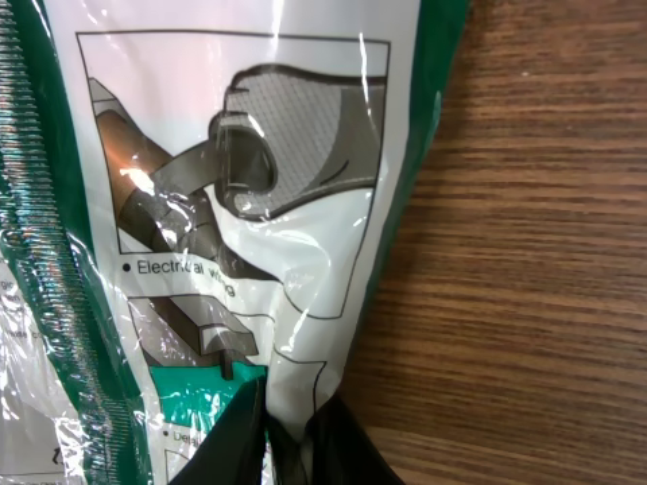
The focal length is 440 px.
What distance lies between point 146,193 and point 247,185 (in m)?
0.020

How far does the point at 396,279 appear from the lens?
0.080 m

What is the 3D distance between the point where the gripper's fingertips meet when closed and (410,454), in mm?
29

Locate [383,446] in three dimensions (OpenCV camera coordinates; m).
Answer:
(0.013, 0.045, 0.097)

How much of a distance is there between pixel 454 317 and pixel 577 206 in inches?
1.04

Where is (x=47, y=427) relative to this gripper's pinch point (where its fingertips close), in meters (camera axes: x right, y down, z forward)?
(-0.066, 0.015, 0.016)

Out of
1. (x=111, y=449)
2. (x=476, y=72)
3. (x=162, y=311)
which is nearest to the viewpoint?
(x=476, y=72)

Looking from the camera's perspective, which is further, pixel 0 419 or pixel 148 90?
pixel 0 419

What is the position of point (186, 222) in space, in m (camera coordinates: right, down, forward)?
(-0.025, -0.004, 0.078)

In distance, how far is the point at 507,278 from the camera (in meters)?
0.075

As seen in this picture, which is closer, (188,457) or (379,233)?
(379,233)

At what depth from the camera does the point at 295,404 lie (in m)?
0.078

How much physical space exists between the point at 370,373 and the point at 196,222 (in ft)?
0.150

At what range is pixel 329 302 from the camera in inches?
2.98

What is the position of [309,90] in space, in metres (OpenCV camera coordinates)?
(-0.002, -0.023, 0.065)

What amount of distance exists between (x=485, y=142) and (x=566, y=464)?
0.064m

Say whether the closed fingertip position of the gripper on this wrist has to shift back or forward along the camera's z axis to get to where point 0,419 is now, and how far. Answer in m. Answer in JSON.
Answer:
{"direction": "forward", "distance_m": 0.018}

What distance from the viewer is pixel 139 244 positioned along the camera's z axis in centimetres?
8.2

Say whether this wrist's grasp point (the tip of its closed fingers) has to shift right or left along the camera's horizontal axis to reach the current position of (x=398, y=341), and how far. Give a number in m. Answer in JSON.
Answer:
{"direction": "right", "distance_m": 0.022}

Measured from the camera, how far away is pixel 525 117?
0.065 meters

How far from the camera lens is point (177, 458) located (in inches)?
4.06

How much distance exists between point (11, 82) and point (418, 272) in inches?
3.14

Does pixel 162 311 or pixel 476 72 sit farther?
pixel 162 311

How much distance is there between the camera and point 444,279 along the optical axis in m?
0.078

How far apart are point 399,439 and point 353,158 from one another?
6.2 cm

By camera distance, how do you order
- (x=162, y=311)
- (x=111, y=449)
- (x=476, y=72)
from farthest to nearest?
1. (x=111, y=449)
2. (x=162, y=311)
3. (x=476, y=72)

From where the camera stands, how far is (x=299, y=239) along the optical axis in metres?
0.073
